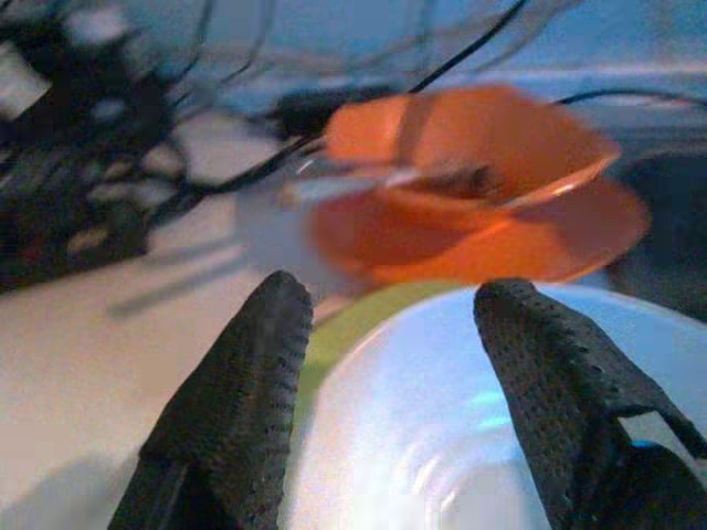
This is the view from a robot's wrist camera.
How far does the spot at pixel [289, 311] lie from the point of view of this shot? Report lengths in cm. Around 8.9 centimeters.
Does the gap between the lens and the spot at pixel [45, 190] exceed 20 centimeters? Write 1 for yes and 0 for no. 1
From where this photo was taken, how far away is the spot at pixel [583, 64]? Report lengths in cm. I'd say 47.8 centimeters.
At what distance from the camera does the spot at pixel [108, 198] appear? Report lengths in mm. Roughly 354 millimeters from the viewpoint.
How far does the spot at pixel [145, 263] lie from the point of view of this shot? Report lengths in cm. Depth: 34.4 centimeters.
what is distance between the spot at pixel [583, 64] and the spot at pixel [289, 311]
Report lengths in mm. My estimate is 519 millimeters.
